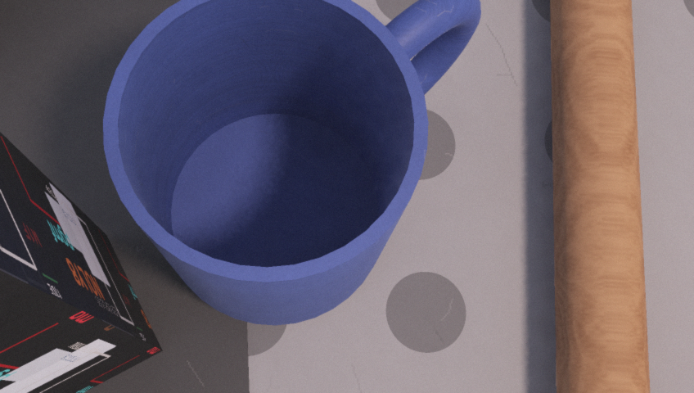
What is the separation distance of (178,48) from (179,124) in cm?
3.6

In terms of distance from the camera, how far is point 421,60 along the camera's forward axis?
224 mm

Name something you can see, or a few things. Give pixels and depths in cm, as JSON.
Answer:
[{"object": "mug", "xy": [277, 142], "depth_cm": 24.2}]

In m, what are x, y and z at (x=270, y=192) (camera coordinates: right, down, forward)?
(-0.023, -0.001, 0.237)

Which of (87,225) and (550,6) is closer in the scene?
(87,225)

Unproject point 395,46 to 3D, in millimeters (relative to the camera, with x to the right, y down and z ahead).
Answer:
(11, -33, 171)

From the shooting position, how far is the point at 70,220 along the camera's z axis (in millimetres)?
179

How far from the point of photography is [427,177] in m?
0.247

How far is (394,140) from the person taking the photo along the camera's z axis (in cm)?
19.6

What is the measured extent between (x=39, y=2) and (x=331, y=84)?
0.108 metres

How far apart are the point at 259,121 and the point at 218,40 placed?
5.5cm

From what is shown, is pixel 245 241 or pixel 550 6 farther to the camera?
pixel 550 6

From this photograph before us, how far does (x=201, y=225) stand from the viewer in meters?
0.233

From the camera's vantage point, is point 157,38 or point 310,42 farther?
point 310,42

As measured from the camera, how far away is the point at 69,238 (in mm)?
166

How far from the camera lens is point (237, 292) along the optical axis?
174 mm

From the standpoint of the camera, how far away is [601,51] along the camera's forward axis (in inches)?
9.24

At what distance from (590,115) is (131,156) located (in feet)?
0.433
